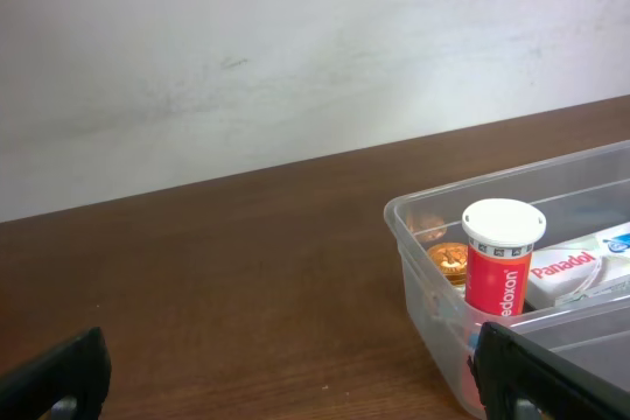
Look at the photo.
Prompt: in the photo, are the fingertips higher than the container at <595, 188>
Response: No.

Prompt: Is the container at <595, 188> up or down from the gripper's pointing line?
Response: In the gripper's frame, the vertical direction toward the container at <595, 188> is down.

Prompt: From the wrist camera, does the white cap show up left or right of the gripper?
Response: Should be right.

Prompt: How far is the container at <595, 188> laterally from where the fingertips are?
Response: Roughly 0.241 m to the right for the container at <595, 188>.

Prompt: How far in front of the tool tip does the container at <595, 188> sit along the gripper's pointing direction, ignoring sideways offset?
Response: Roughly 0.208 m.

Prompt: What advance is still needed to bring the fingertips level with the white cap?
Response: Roughly 0.083 m ahead of the tips.

